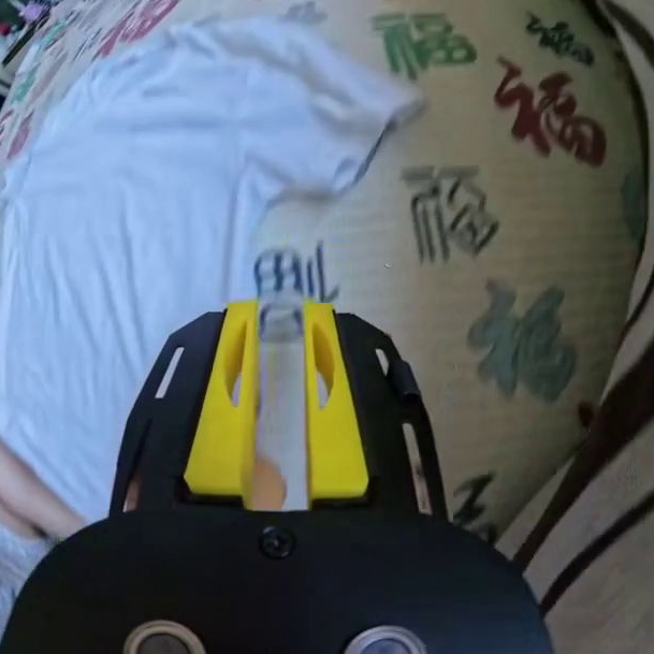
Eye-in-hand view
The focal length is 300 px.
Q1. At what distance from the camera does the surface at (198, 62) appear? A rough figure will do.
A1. 25 cm

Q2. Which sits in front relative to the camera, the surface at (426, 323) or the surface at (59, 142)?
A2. The surface at (426, 323)

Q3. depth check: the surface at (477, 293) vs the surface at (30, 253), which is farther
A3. The surface at (30, 253)

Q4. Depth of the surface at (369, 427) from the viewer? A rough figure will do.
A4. 7 cm

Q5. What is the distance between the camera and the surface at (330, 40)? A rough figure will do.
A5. 22 cm

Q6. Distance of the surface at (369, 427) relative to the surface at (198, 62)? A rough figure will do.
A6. 41 cm

